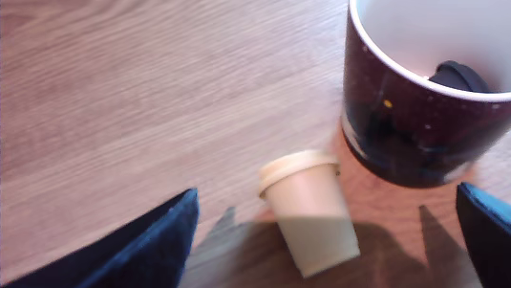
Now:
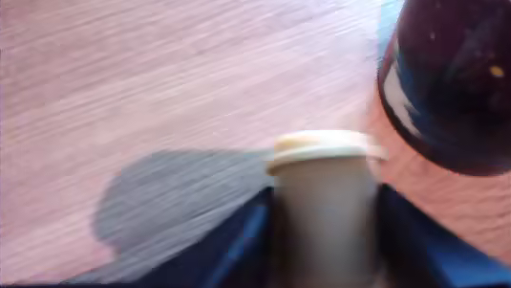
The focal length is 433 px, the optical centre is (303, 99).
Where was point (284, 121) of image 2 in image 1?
[267, 152]
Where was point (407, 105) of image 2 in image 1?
[355, 135]
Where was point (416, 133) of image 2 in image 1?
[365, 156]
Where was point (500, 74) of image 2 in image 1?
[390, 105]
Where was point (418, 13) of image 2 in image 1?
[346, 68]
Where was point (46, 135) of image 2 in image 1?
[97, 169]
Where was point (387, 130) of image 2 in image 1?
[347, 155]
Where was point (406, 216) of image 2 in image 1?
on the gripper
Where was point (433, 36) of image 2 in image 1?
[354, 83]
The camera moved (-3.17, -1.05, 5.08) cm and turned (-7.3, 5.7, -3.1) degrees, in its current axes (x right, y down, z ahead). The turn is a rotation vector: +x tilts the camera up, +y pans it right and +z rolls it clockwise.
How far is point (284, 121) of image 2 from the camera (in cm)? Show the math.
Match in image 1: (267, 152)
Lens distortion: small
With the camera's turn undone = (267, 152) rotated by (7.3, -5.7, 3.1) degrees = (222, 94)
Disparity in x = 222 − 284 = -62 px
Pixels from centre = 222 − 303 = -81 px
Depth = (focal length × move right − pixels from centre × move ahead) / disparity = (433 × (-3.17) − (-81) × 5.08) / (-62) = (-1372.61 − (-411.48)) / (-62) = -961.13 / (-62) = 15.5 cm
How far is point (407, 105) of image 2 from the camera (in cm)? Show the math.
Match in image 1: (355, 135)
Lens distortion: small
With the camera's turn undone = (355, 135) rotated by (7.3, -5.7, 3.1) degrees = (311, 81)
Disparity in x = 311 − 407 = -96 px
Pixels from centre = 311 − 303 = 8 px
Depth = (focal length × move right − pixels from centre × move ahead) / disparity = (433 × (-3.17) − 8 × 5.08) / (-96) = (-1372.61 − 40.64) / (-96) = -1413.25 / (-96) = 14.7 cm
